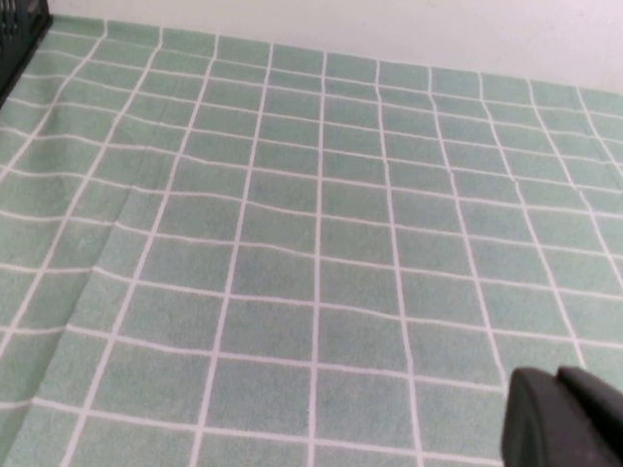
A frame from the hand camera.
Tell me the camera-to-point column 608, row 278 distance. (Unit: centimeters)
43.2
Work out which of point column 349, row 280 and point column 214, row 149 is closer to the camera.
point column 349, row 280
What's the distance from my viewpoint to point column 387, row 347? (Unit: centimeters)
34.9
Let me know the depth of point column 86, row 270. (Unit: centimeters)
35.2
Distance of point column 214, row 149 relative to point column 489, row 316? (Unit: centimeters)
23.6
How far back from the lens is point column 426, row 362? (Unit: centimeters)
34.6
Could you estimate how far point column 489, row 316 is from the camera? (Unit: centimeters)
38.3
